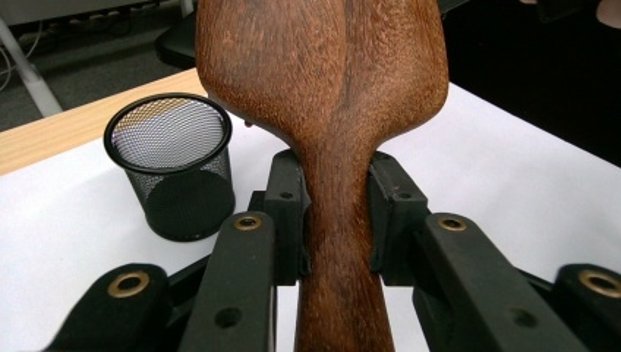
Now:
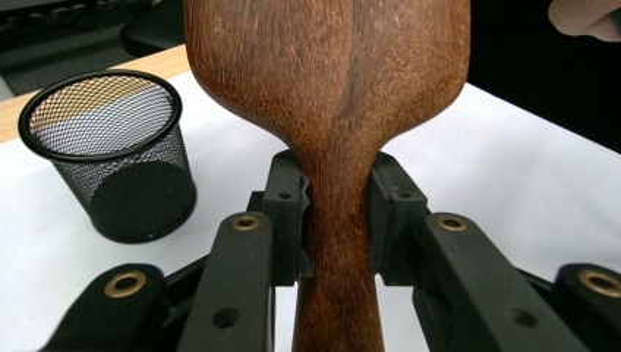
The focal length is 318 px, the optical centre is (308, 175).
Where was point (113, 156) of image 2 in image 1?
[175, 170]
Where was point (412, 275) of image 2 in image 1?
on the gripper
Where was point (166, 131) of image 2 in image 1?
[217, 151]
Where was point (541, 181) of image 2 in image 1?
[552, 198]
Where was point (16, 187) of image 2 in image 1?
[84, 188]
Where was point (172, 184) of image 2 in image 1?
[219, 191]
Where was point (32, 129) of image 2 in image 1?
[113, 144]
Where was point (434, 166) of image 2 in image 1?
[450, 181]
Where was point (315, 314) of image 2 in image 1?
moved
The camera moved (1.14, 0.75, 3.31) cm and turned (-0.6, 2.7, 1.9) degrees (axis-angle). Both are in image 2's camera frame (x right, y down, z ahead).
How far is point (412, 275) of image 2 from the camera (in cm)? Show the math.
In image 1: it moves with the camera, so can't triangulate
Estimated depth ~ 8.5 cm
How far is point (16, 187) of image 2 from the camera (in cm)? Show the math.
In image 1: (84, 188)
Lens distortion: small
With the camera's turn undone = (84, 188) rotated by (0.6, -2.7, -1.9) degrees = (61, 193)
Shift in x = 61 - 16 = 45 px
Pixels from centre = 61 - 308 = -247 px
Depth = (focal length * move right - pixels from centre * move ahead) / shift = (318 * 1.14 - (-247) * 3.31) / 45 = (362.52 - (-817.57)) / 45 = 1180.09 / 45 = 26.2 cm
